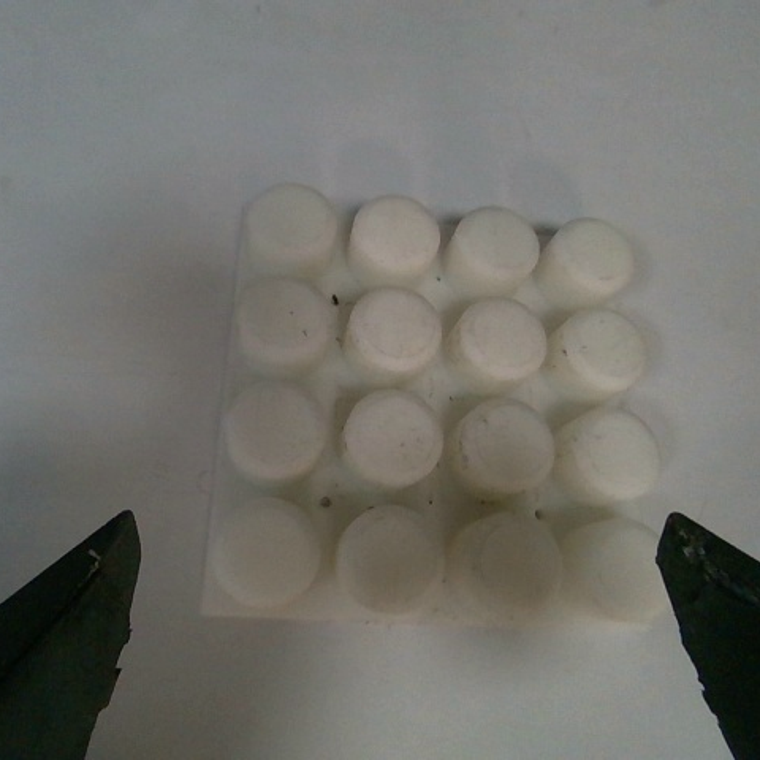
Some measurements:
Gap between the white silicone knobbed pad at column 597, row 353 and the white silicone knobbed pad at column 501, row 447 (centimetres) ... 2.0
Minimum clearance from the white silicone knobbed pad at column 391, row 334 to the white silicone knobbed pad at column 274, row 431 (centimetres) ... 1.8
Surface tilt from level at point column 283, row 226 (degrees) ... 1
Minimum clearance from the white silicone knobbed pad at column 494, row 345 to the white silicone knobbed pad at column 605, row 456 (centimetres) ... 1.8
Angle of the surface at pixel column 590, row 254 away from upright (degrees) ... 84
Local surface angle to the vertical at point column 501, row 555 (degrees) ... 87
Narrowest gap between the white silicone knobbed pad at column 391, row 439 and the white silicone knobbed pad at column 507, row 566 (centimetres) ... 1.7
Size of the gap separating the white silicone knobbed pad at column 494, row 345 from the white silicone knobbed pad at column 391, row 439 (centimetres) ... 1.9
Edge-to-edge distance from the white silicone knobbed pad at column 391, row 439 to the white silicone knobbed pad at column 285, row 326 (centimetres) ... 1.8
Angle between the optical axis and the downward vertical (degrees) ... 24
